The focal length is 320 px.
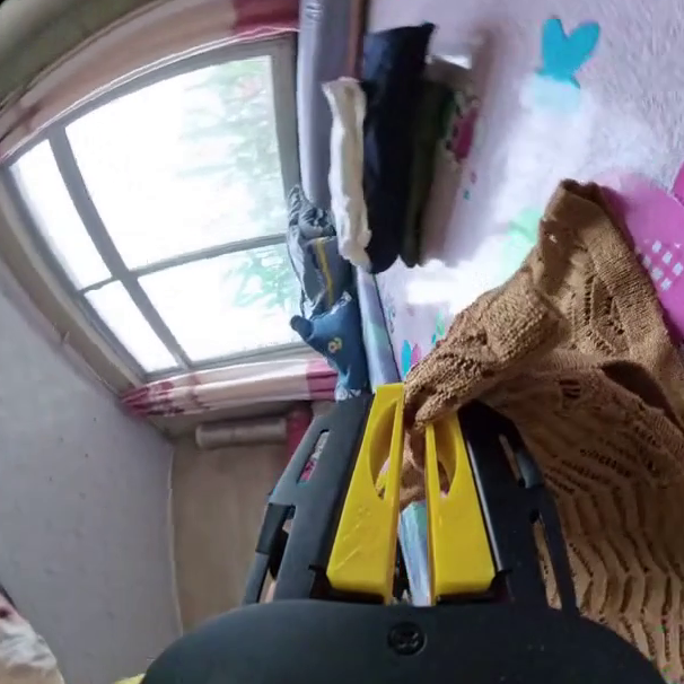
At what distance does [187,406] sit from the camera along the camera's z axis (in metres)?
3.05

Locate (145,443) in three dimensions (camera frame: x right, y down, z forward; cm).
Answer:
(-222.7, 101.3, 310.3)

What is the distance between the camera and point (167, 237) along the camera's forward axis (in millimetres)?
2073

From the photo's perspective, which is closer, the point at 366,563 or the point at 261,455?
the point at 366,563

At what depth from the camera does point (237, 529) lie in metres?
3.02

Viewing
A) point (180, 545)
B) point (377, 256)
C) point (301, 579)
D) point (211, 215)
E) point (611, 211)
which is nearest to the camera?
point (301, 579)

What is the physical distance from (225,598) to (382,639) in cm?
383.2

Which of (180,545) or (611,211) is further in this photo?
(180,545)

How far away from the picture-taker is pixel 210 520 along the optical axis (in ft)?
10.12

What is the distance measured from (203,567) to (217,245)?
10.348 feet

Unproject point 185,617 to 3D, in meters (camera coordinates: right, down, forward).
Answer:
(-1.868, 2.796, 2.405)

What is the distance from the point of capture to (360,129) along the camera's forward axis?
424 mm

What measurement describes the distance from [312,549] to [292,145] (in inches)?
78.32

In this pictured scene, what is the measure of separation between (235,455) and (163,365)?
132.9 centimetres

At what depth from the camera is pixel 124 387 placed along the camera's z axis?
292.9cm

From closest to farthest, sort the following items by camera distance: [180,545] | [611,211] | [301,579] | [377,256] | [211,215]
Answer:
1. [301,579]
2. [611,211]
3. [377,256]
4. [211,215]
5. [180,545]

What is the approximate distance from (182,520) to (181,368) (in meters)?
1.71

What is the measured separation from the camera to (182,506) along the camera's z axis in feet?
10.39

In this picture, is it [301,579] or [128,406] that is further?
[128,406]

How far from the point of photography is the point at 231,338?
10.046 feet

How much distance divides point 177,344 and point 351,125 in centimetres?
295.4

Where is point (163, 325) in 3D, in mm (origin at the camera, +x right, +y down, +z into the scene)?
(-1592, -182, 2647)

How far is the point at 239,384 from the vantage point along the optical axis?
2.97 metres
